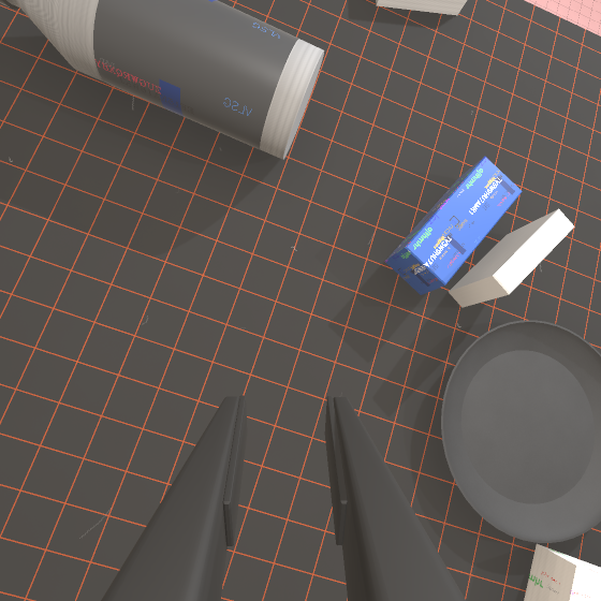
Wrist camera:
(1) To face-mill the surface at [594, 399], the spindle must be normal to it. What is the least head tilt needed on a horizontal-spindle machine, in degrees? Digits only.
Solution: 68
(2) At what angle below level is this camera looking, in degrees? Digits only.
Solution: 76
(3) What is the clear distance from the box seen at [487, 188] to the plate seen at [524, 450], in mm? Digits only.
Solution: 42
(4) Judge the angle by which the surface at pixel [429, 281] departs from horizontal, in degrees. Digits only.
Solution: 90
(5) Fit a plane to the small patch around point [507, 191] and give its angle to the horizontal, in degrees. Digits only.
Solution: 0
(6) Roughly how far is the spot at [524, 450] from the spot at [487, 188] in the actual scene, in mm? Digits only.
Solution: 169
